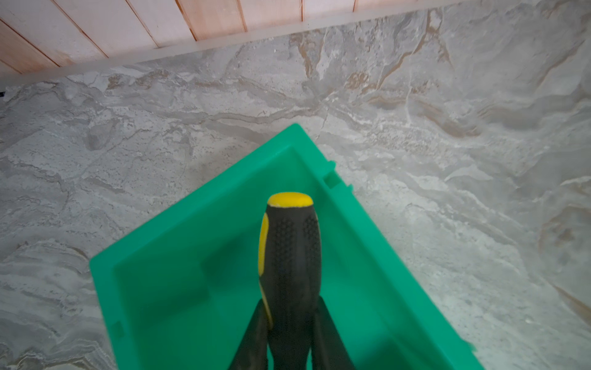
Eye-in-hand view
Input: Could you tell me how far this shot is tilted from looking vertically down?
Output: 18 degrees
